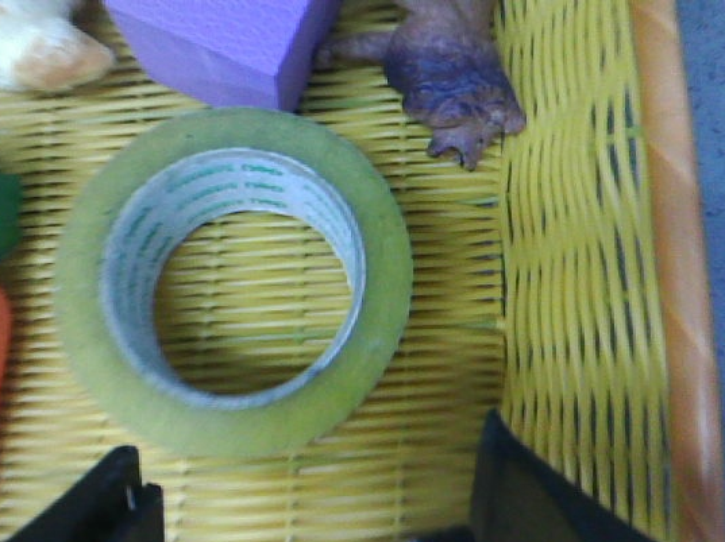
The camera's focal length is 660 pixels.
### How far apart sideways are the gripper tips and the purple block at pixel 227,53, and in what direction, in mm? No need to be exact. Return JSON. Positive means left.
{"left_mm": 26}

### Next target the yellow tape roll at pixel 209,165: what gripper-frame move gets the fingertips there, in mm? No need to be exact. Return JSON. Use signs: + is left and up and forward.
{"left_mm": 33, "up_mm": 38, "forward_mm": 122}

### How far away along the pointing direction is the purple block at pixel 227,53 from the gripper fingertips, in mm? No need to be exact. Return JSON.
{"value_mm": 126}

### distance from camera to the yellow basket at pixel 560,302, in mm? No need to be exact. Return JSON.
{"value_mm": 221}

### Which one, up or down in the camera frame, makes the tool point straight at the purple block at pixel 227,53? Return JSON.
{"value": "up"}

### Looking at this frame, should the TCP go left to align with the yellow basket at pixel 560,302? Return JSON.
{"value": false}

